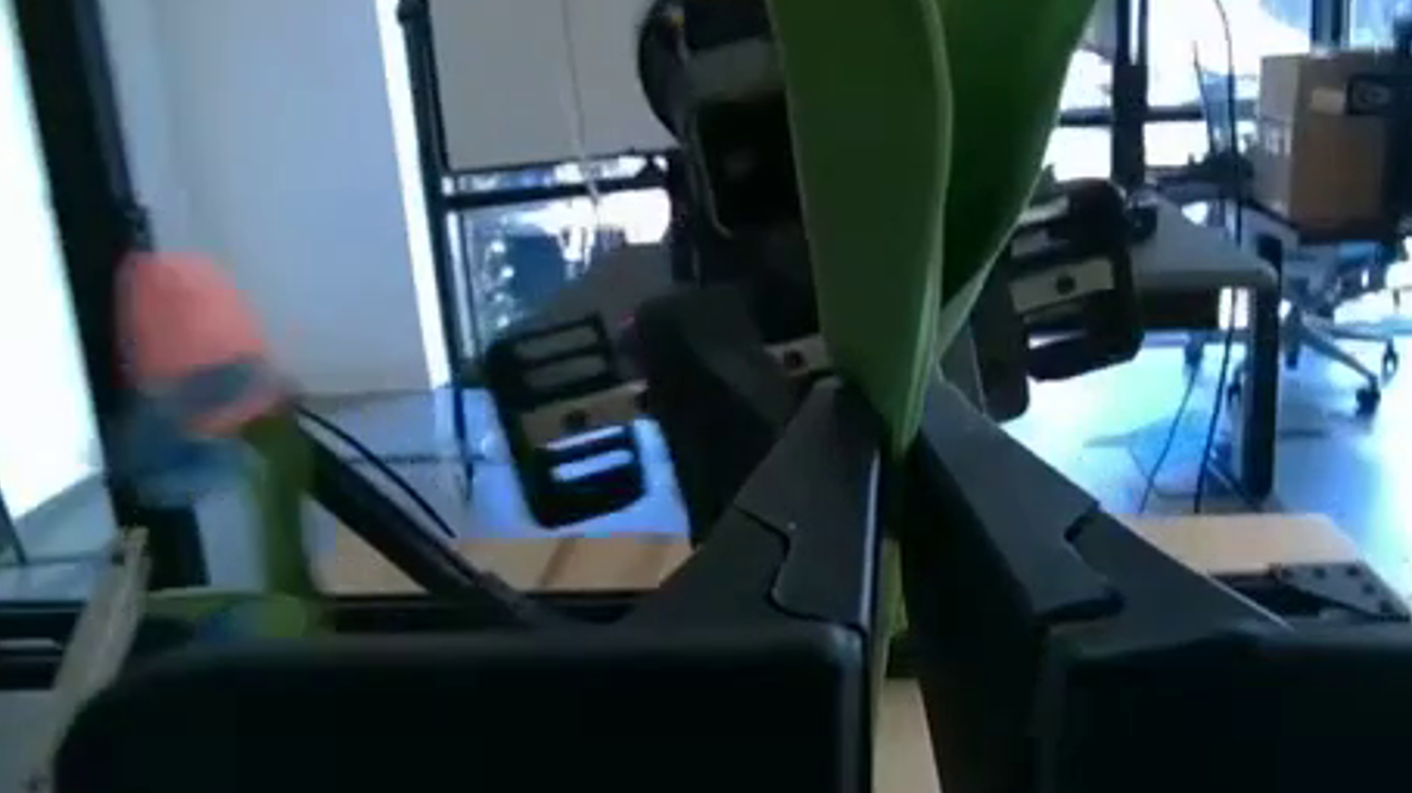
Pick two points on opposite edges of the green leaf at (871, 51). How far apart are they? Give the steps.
Actual size ≈ 1.5 cm
Opposite edges: (784, 71), (941, 36)
Apparent size = √((941 − 784)² + (71 − 36)²) = 161 px
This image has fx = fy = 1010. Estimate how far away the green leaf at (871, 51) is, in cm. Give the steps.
Distance from the camera = focal length × actual size ÷ apparent size = 1010 × 1.5 ÷ 161 = 9.4 cm
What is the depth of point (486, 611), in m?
0.607
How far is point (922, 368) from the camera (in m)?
0.099
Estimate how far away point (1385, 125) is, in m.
2.073
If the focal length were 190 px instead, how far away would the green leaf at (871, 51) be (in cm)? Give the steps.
Distance from the camera = focal length × actual size ÷ apparent size = 190 × 1.5 ÷ 161 = 1.8 cm
